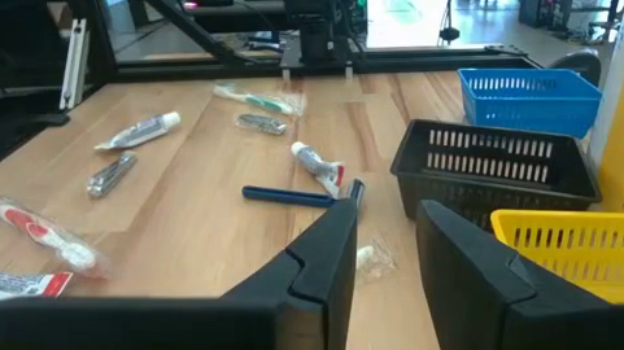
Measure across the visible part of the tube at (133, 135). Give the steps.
Physical size ≈ 9.8 cm
Opposite edges: (97, 150), (179, 117)
Apparent size = sqrt((179 - 97)^2 + (150 - 117)^2) = 88 px
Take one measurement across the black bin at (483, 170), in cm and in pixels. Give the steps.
Physical size ≈ 16.0 cm
Opposite edges: (391, 168), (598, 190)
Apparent size = sqrt((598 - 391)^2 + (190 - 168)^2) = 208 px
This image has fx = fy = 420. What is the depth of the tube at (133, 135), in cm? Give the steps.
Distance = focal length * physical size / apparent size = 420 * 9.8 / 88 = 46.8 cm
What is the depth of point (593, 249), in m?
0.28
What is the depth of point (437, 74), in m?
0.73
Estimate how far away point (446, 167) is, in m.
0.44
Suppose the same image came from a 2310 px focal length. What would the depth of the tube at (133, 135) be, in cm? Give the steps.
Distance = focal length * physical size / apparent size = 2310 * 9.8 / 88 = 257.2 cm
